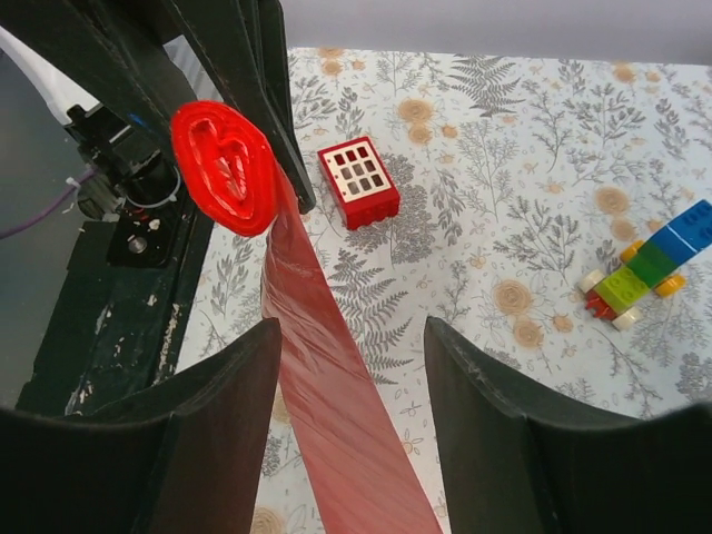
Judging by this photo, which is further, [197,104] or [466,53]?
[466,53]

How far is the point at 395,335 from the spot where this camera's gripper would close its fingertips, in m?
0.30

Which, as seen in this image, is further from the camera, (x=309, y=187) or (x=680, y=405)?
(x=680, y=405)

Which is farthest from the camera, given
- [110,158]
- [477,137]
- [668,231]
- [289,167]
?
[477,137]

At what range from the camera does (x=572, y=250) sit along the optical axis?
0.48m

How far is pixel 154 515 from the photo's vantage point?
0.06 m

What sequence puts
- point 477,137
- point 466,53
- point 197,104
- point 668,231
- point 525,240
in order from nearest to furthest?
point 197,104 < point 668,231 < point 525,240 < point 477,137 < point 466,53

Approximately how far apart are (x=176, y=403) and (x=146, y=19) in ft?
0.39

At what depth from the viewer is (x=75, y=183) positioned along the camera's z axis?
1.736 feet

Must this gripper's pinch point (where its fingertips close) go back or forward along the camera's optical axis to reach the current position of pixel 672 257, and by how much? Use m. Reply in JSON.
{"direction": "forward", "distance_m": 0.203}

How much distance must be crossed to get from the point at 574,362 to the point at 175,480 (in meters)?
0.44

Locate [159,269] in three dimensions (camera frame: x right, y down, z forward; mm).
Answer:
(-218, -2, 483)

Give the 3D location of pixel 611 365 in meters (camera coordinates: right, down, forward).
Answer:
(0.250, 0.092, 0.424)

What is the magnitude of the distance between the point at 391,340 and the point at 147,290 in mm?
268

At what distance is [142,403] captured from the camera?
0.08 m

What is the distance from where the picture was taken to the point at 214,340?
0.44m

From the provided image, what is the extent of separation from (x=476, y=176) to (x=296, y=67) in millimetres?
303

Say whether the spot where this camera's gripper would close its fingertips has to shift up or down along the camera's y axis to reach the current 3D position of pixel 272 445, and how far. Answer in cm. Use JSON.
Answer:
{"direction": "down", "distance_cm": 13.9}

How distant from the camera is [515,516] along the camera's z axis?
6.9 centimetres

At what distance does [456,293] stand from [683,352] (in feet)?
0.75

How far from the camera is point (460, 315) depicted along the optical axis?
45.0 cm

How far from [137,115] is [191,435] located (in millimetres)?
89

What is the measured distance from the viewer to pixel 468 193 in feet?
1.70

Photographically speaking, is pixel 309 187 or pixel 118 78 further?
pixel 309 187

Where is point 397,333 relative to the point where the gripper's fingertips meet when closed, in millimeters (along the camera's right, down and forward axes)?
(43, 43, 293)

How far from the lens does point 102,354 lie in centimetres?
44.1

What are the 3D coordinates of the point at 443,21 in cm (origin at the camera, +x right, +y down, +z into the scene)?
(12.8, -36.9, 63.8)
